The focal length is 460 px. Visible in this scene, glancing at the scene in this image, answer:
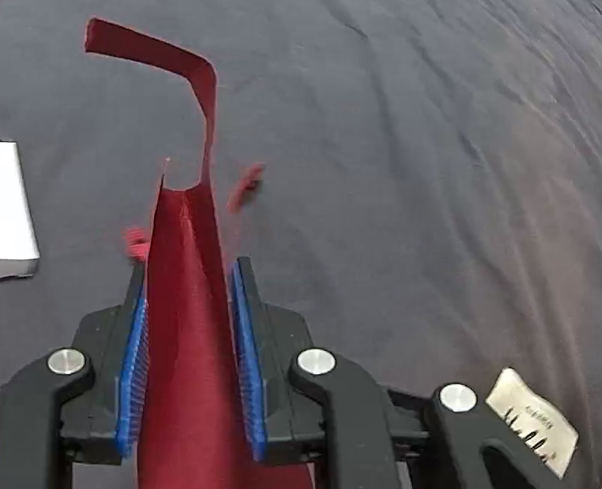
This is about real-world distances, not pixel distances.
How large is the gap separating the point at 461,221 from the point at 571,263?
114 millimetres

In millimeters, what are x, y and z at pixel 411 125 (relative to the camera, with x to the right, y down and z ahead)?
(97, -97, 376)

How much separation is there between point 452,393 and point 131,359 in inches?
2.39

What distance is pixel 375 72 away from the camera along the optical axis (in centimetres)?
40.3

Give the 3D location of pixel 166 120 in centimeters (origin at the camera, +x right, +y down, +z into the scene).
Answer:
(-10.4, -9.6, 33.6)

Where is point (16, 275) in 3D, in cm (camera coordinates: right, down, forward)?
(-17.5, 2.6, 24.8)

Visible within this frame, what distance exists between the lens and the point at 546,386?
0.287 metres

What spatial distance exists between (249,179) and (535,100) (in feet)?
1.129

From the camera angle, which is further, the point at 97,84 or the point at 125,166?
the point at 97,84

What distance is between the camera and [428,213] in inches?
13.23

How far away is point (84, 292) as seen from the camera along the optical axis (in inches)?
10.08

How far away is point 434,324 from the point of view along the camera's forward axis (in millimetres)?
294

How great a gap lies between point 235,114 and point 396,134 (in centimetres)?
13.4

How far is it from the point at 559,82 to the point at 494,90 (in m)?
0.134

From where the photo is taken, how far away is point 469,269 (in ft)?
1.047

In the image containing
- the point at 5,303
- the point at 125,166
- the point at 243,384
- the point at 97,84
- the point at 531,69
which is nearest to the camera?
the point at 243,384

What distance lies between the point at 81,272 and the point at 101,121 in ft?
0.432

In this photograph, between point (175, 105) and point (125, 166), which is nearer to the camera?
point (125, 166)

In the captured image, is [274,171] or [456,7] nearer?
[274,171]

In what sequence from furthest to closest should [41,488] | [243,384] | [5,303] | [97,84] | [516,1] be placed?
[516,1], [97,84], [5,303], [243,384], [41,488]

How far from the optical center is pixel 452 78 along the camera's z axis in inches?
16.90

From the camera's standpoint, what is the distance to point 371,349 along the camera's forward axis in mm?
277

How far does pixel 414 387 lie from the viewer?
0.888 feet
